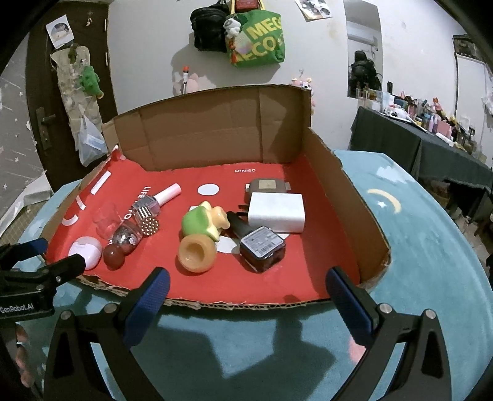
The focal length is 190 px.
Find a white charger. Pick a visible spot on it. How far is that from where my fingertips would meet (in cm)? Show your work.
Where the fingertips would meet: pixel (248, 266), depth ≈ 12.9 cm
White charger: pixel (281, 212), depth ≈ 18.9 cm
Ahead = object depth − fingertip depth = 18.9 − 12.9 = 6.0 cm
Right of the fingertips ≈ 3.4 cm
Down from the fingertips ≈ -3.8 cm
Total distance = √(ahead² + right² + down²) = √(6.0² + 3.4² + (-3.8)²) = 7.9 cm
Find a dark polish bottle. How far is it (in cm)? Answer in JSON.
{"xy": [262, 248], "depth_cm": 16.0}
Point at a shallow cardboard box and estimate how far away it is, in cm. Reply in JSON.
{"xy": [255, 123], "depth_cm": 28.2}
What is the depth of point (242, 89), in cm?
24.5
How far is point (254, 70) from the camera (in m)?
0.948
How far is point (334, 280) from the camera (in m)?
0.093
